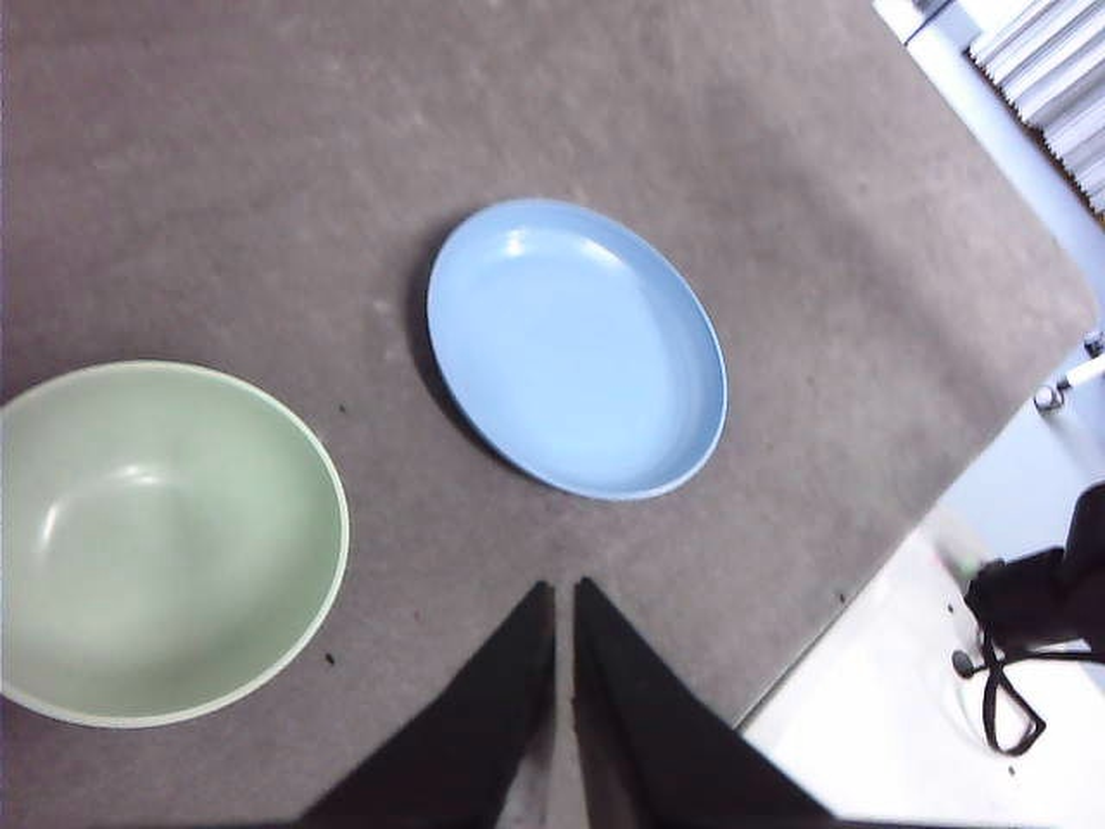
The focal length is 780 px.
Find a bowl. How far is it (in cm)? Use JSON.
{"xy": [156, 536], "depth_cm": 33.9}
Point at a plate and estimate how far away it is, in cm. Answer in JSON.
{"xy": [577, 346], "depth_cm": 48.6}
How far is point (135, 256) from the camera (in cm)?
38.3
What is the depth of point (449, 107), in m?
0.53
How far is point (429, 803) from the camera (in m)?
0.07
